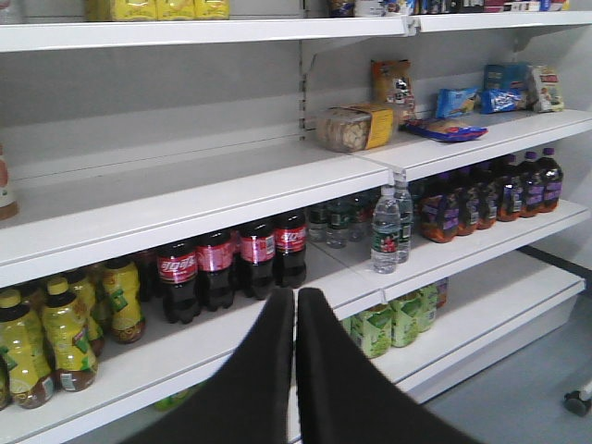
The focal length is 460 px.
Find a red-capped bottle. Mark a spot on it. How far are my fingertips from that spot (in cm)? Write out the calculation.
Where the fingertips would meet: at (294, 322), depth ≈ 12.0 cm
Red-capped bottle: at (176, 256), depth ≈ 90.7 cm
Forward = object depth - fingertip depth = 90.7 - 12.0 = 78.7 cm
Right of the fingertips ≈ -23.2 cm
Down from the fingertips ≈ 6.5 cm
Total distance = √(forward² + right² + down²) = √(78.7² + (-23.2)² + 6.5²) = 82.3 cm
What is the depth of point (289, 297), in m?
0.110
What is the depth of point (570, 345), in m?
1.530
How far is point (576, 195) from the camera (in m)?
1.737
